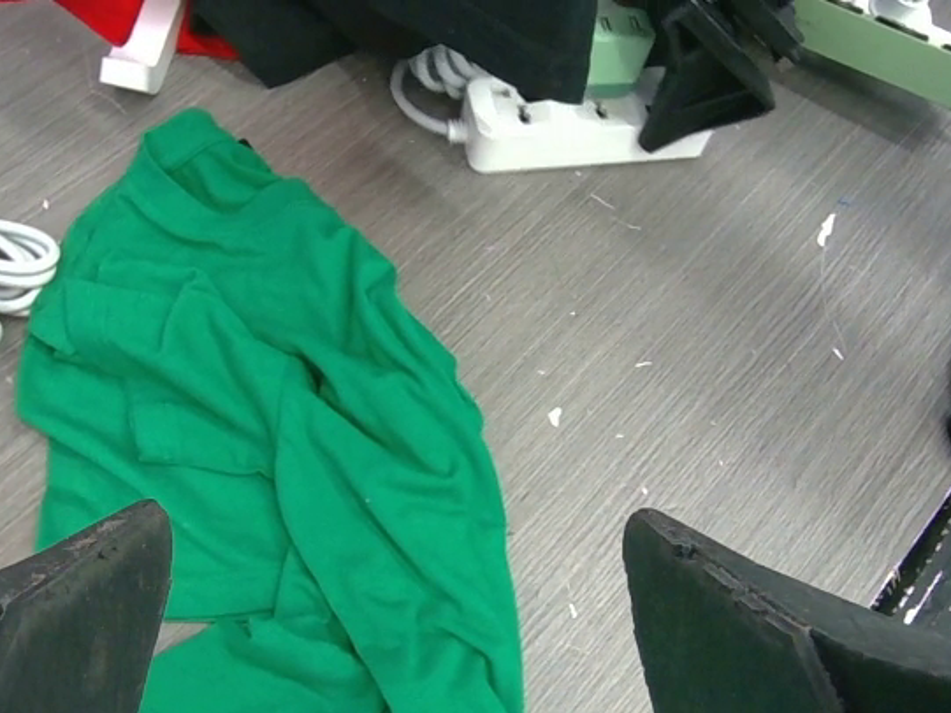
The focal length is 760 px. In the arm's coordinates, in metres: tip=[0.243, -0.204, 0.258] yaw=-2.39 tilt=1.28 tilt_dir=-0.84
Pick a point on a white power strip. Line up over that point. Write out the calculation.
White power strip: at (524, 136)
Where the gripper would land: (366, 651)
Offset right in the image ≈ 0.088 m
Offset up in the image ≈ 0.294 m
Image right, in the arm's axes = (cos(yaw), sin(yaw)) = (cos(-2.39), sin(-2.39)) = (-0.731, -0.683)
Image up, in the arm's axes = (-sin(yaw), cos(yaw)) = (0.683, -0.731)
Move = offset right × image right + offset up × image up = 0.088 × (-0.731, -0.683) + 0.294 × (0.683, -0.731) = (0.136, -0.275) m
Target = tip + move = (0.243, -0.204) + (0.136, -0.275) = (0.379, -0.479) m
Length of the move = √(0.136² + (-0.275)²) = 0.307 m
Already lined up (within 0.02 m)? 0.307 ≥ 0.02, so no
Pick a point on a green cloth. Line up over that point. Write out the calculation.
Green cloth: at (245, 394)
Where the gripper would land: (366, 651)
Offset right in the image ≈ -0.064 m
Offset up in the image ≈ 0.125 m
Image right, in the arm's axes = (cos(yaw), sin(yaw)) = (cos(-2.39), sin(-2.39)) = (-0.731, -0.683)
Image up, in the arm's axes = (-sin(yaw), cos(yaw)) = (0.683, -0.731)
Move = offset right × image right + offset up × image up = -0.064 × (-0.731, -0.683) + 0.125 × (0.683, -0.731) = (0.132, -0.048) m
Target = tip + move = (0.243, -0.204) + (0.132, -0.048) = (0.375, -0.252) m
Length of the move = √(0.132² + (-0.048)²) = 0.140 m
Already lined up (within 0.02 m)? 0.140 ≥ 0.02, so no
